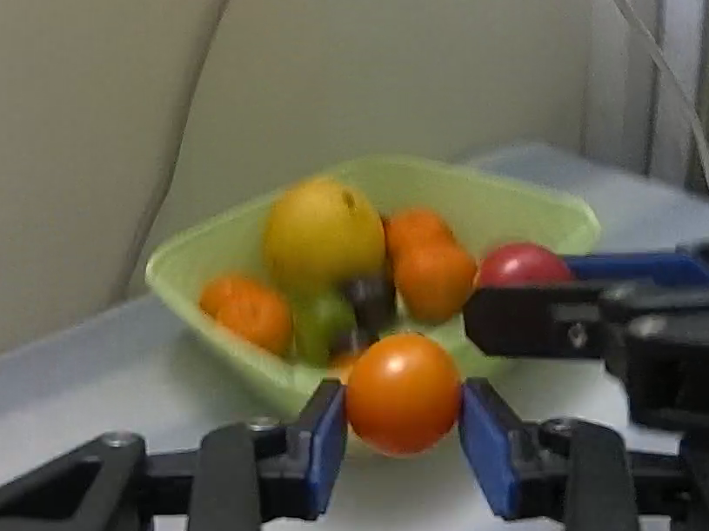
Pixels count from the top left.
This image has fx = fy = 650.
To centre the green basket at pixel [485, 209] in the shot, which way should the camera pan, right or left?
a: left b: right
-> b
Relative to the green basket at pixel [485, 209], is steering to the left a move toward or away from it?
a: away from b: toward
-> a
